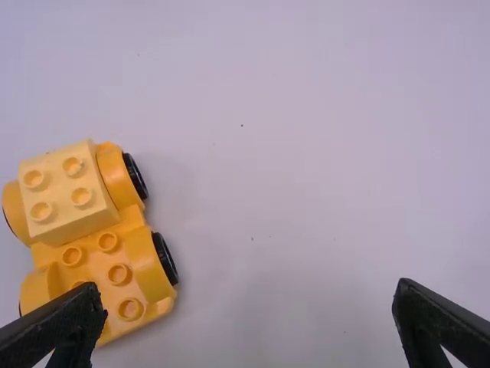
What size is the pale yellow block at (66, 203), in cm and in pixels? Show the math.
Physical size ≈ 4.2 cm
Opposite edges: (49, 151), (78, 238)
Size in pixels = √((78 − 49)² + (238 − 151)²) = 92 px
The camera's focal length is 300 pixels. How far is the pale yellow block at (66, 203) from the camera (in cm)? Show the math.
Distance from the camera = focal length × physical size ÷ size in pixels = 300 × 4.2 ÷ 92 = 13.7 cm
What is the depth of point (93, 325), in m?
0.091
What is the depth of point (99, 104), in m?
0.197
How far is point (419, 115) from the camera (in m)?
0.208
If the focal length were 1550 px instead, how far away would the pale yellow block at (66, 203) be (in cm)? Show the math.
Distance from the camera = focal length × physical size ÷ size in pixels = 1550 × 4.2 ÷ 92 = 70.8 cm
